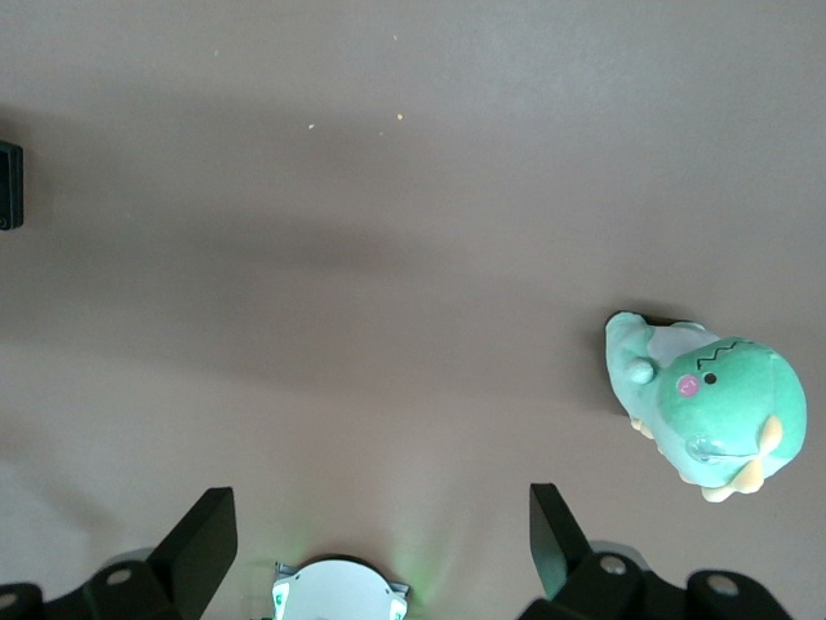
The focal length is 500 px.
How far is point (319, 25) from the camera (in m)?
0.42
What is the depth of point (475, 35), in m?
0.42
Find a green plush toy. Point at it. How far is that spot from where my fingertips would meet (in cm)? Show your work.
Where the fingertips would meet: at (383, 494), depth ≈ 16.4 cm
Green plush toy: at (718, 401), depth ≈ 36.8 cm
Ahead = object depth − fingertip depth = 36.8 − 16.4 = 20.4 cm
Right of the fingertips ≈ 23.5 cm
Down from the fingertips ≈ 0.6 cm
Total distance = √(ahead² + right² + down²) = √(20.4² + 23.5² + 0.6²) = 31.1 cm
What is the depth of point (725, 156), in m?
0.45
